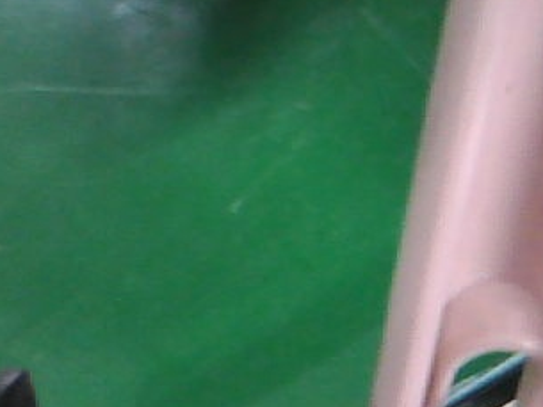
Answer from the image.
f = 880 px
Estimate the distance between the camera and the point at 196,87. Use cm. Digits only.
17.5

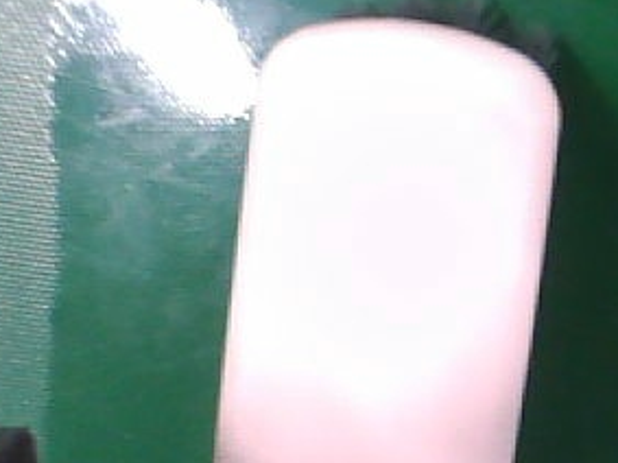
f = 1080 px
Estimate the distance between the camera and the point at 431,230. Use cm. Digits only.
13.2

